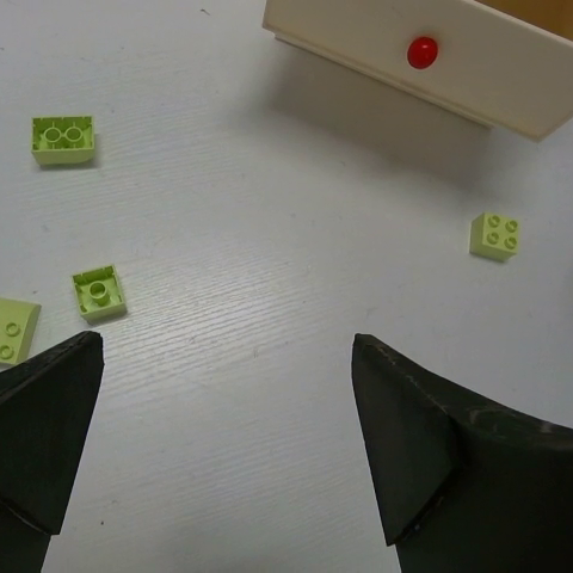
Facing the camera, which way do I nudge the red knob so it gets nearer the green lego near (7, 321), my left or right?

right

Suppose the green lego near (7, 321) gets towed away from the red knob. Which side of the green lego near (7, 321) is at the front, left or right?

left

Which side of the photo, top or bottom, should a crop start from so that the green lego near (7, 321) disappears before the red knob?

bottom

Should a person facing the camera turn right to look at the drawer near (519, 65)?

no

